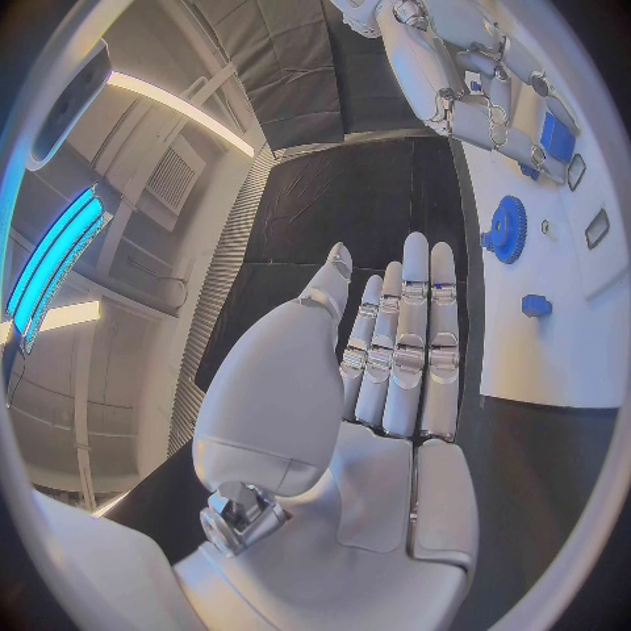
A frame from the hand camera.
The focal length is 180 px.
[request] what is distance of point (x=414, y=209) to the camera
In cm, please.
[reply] Roughly 70.5 centimeters.
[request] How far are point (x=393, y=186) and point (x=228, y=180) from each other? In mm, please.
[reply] Roughly 1928 millimeters.
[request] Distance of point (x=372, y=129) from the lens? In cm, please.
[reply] Roughly 91.3 centimeters.
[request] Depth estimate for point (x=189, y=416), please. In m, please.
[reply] Roughly 1.222 meters.
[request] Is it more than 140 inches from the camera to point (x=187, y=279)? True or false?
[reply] False.
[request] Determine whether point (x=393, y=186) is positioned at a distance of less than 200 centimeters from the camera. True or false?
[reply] True.
